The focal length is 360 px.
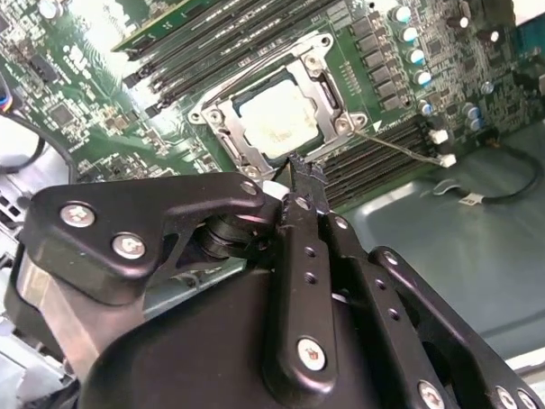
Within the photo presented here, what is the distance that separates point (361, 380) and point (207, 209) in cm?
5.4

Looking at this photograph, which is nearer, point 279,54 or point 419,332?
point 419,332

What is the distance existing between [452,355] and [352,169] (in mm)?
175

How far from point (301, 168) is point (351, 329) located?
0.275 feet

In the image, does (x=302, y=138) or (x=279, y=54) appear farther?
(x=302, y=138)

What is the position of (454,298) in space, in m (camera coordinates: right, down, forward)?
(0.094, 0.049, 0.184)

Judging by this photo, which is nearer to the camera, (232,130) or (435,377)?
(435,377)

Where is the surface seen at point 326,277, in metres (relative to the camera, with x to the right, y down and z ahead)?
(0.013, 0.018, 0.087)

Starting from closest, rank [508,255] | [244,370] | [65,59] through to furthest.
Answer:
[244,370] < [508,255] < [65,59]

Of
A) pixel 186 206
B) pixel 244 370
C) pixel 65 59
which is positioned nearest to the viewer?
pixel 244 370

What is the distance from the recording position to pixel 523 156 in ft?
0.722

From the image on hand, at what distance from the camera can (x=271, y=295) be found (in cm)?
7.9

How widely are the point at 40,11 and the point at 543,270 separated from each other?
299 mm

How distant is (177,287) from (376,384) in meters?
0.267

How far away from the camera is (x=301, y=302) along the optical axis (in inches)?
2.90

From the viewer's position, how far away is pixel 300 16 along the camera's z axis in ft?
0.668

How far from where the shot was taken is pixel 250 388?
60 millimetres

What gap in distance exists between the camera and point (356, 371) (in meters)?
0.072

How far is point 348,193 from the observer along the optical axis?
265 millimetres

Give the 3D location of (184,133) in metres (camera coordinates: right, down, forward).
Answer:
(-0.059, -0.047, 0.239)

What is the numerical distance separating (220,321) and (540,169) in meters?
0.224

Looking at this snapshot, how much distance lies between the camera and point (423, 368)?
0.071 meters

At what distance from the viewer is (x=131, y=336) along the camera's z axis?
0.195 feet
